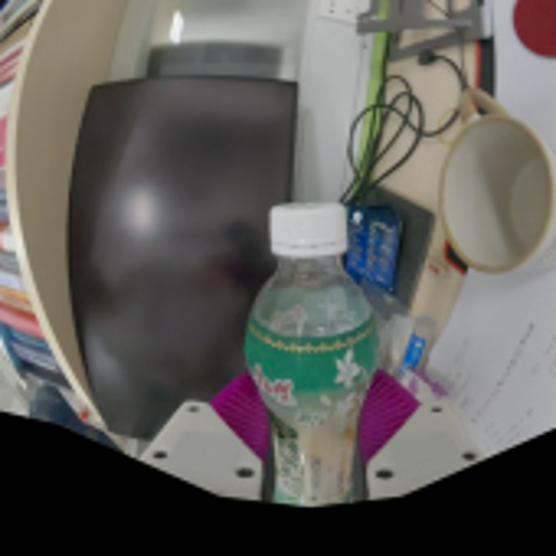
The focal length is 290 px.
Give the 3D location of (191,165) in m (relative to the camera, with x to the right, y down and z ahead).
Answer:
(-0.112, -0.137, 0.328)

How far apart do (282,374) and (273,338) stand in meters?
0.01

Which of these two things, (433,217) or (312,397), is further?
(433,217)

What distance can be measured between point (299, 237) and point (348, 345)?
0.04m

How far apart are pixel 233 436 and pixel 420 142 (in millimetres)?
409

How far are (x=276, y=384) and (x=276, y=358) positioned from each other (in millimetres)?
12

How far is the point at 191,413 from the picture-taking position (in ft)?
0.32

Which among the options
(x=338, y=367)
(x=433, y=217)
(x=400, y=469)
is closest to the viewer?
(x=400, y=469)

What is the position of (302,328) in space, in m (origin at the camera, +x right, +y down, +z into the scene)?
(0.008, 0.017, 0.097)

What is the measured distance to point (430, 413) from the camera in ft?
0.29

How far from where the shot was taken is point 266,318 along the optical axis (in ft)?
0.34

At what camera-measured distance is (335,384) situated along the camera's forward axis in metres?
0.10

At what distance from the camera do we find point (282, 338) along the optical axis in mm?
99

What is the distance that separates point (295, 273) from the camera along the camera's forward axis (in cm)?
10.6

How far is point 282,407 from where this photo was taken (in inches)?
4.25

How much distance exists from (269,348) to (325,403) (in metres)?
0.03

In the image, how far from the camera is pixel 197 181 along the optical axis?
1.097ft

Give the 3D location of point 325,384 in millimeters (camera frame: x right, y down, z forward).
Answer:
(16, 39, 98)

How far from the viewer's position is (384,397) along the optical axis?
0.357ft

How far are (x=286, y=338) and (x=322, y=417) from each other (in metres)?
0.04

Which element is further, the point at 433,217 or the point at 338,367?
the point at 433,217

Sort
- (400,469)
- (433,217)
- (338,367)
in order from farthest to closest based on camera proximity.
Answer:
(433,217), (338,367), (400,469)
